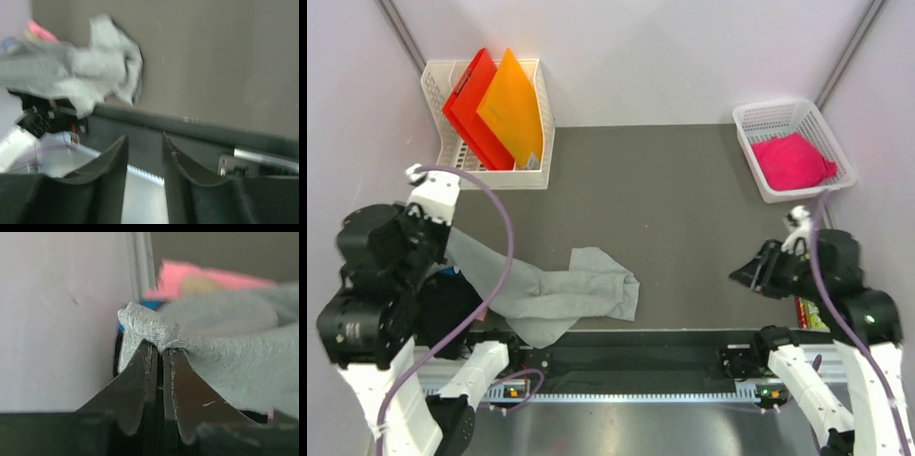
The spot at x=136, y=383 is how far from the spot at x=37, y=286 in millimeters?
419 millimeters

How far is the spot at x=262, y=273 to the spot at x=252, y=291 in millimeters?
69 millimeters

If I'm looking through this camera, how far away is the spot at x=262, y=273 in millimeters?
531 millimeters

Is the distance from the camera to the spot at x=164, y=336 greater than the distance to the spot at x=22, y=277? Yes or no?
No

